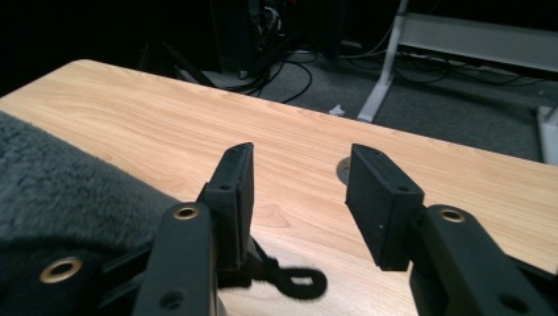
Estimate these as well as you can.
* **measured distance the spot at pixel [387, 34] to the spot at pixel [486, 173] (cm):** 163.1
* **range offset the spot at pixel [387, 34] behind the spot at pixel [108, 153] (cm):** 133.9
* **closer to camera (the spot at pixel [308, 57] vs the spot at pixel [486, 173]):** spot at pixel [486, 173]
* **the spot at pixel [478, 191] depth (cm):** 28.1
* **further back: the spot at pixel [58, 37] or the spot at pixel [203, 103]:** spot at pixel [58, 37]
* **est. distance the spot at pixel [308, 57] to the spot at pixel [108, 153] (cm):** 167.9
